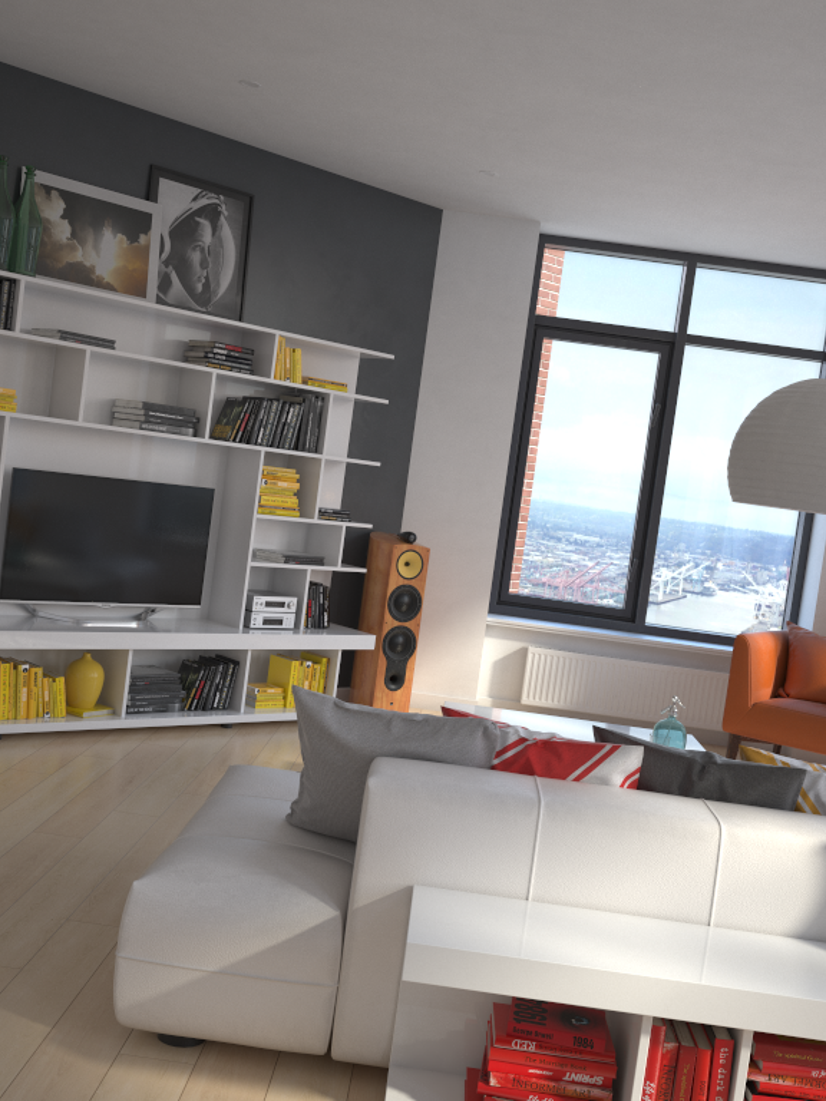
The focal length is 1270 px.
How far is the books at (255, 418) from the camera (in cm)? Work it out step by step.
Endpoints: (255, 397), (250, 444)
Real size ≈ 24.8 cm
Size in pixels = √((255 − 250)² + (444 − 397)²) = 47 px
Distance = focal length × real size ÷ size in pixels = 1270 × 24.8 ÷ 47 = 670.1 cm
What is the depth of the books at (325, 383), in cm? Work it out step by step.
Endpoints: (302, 379), (347, 388)
Real size ≈ 24.7 cm
Size in pixels = √((347 − 302)² + (388 − 379)²) = 46 px
Distance = focal length × real size ÷ size in pixels = 1270 × 24.7 ÷ 46 = 681.9 cm
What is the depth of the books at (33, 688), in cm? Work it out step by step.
Endpoints: (36, 666), (33, 718)
Real size ≈ 24.3 cm
Size in pixels = √((36 − 33)² + (718 − 666)²) = 52 px
Distance = focal length × real size ÷ size in pixels = 1270 × 24.3 ÷ 52 = 593.5 cm
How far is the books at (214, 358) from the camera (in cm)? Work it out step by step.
Endpoints: (183, 355), (252, 359)
Real size ≈ 35.3 cm
Size in pixels = √((252 − 183)² + (359 − 355)²) = 69 px
Distance = focal length × real size ÷ size in pixels = 1270 × 35.3 ÷ 69 = 649.7 cm
